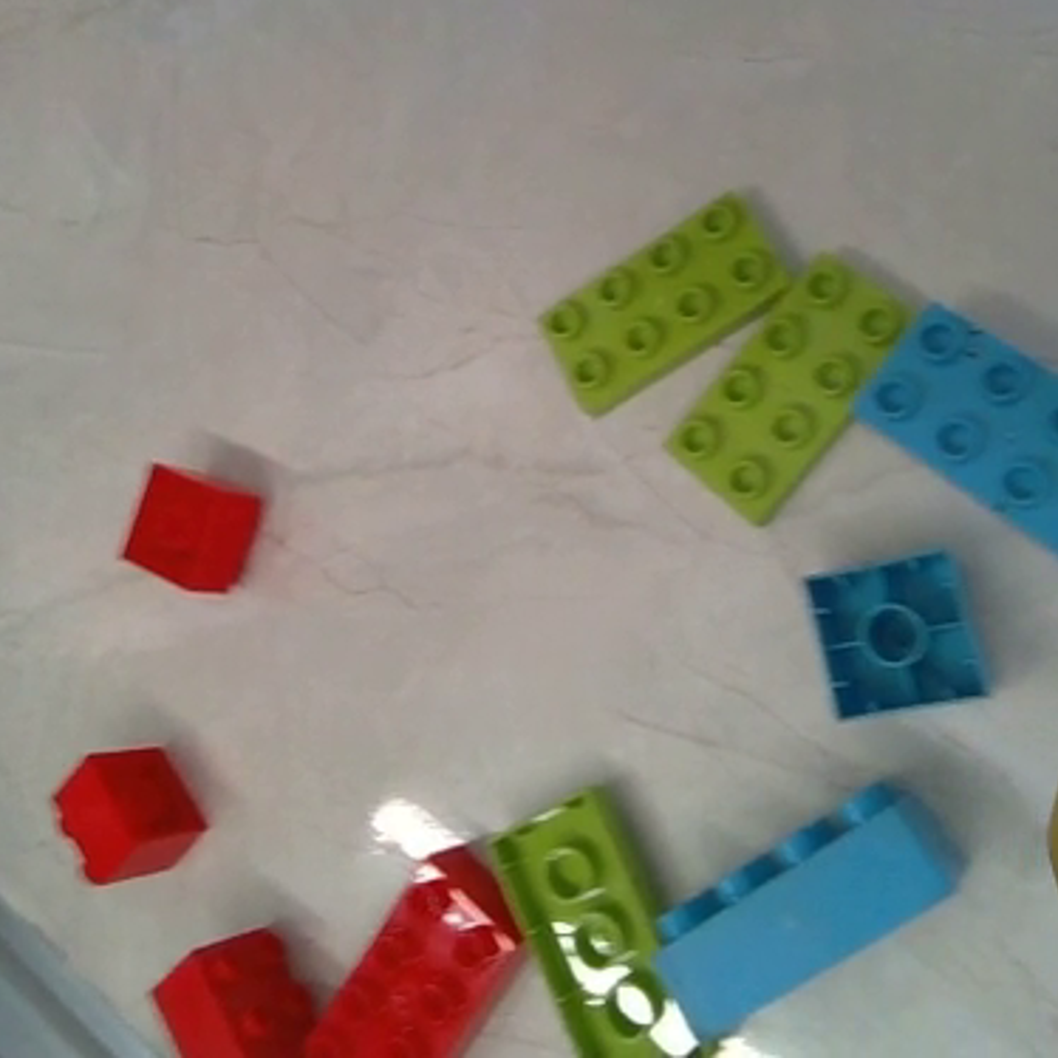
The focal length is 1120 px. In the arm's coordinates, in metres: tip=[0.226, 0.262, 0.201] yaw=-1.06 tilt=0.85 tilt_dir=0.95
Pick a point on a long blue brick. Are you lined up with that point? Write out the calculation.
Long blue brick: at (852, 875)
Going straight down, the gripper lands at: (857, 740)
Error right in the picture ≈ 0.001 m
Error up in the picture ≈ -0.025 m
Picture right, in the arm's axes = (cos(yaw), sin(yaw)) = (cos(-1.06), sin(-1.06)) = (0.489, -0.872)
Picture up, in the arm's axes = (-sin(yaw), cos(yaw)) = (0.872, 0.489)
Move = error right * picture right + error up * picture up = 0.001 * (0.489, -0.872) + (-0.025) * (0.872, 0.489) = (-0.021, -0.013) m
New position = tip + move = (0.226, 0.262) + (-0.021, -0.013) = (0.205, 0.249) m
Distance to move = sqrt((-0.021)^2 + (-0.013)^2) = 0.025 m
Lined up (within 0.02 m)? 0.025 >= 0.02, so no
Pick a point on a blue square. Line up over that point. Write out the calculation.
Blue square: at (892, 620)
Going straight down, the gripper lands at: (857, 740)
Error right in the picture ≈ 0.013 m
Error up in the picture ≈ 0.025 m
Picture right, in the arm's axes = (cos(yaw), sin(yaw)) = (cos(-1.06), sin(-1.06)) = (0.489, -0.872)
Picture up, in the arm's axes = (-sin(yaw), cos(yaw)) = (0.872, 0.489)
Move = error right * picture right + error up * picture up = 0.013 * (0.489, -0.872) + 0.025 * (0.872, 0.489) = (0.028, 0.001) m
New position = tip + move = (0.226, 0.262) + (0.028, 0.001) = (0.254, 0.263) m
Distance to move = sqrt(0.028^2 + 0.001^2) = 0.028 m
Lined up before moving (within 0.02 m)? 0.028 >= 0.02, so no
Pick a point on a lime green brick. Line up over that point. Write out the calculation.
Lime green brick: at (671, 301)
Going straight down, the gripper lands at: (857, 740)
Error right in the picture ≈ -0.033 m
Error up in the picture ≈ 0.110 m
Picture right, in the arm's axes = (cos(yaw), sin(yaw)) = (cos(-1.06), sin(-1.06)) = (0.489, -0.872)
Picture up, in the arm's axes = (-sin(yaw), cos(yaw)) = (0.872, 0.489)
Move = error right * picture right + error up * picture up = -0.033 * (0.489, -0.872) + 0.110 * (0.872, 0.489) = (0.080, 0.083) m
New position = tip + move = (0.226, 0.262) + (0.080, 0.083) = (0.306, 0.345) m
Distance to move = sqrt(0.080^2 + 0.083^2) = 0.115 m
Lined up before moving (within 0.02 m)? 0.115 >= 0.02, so no
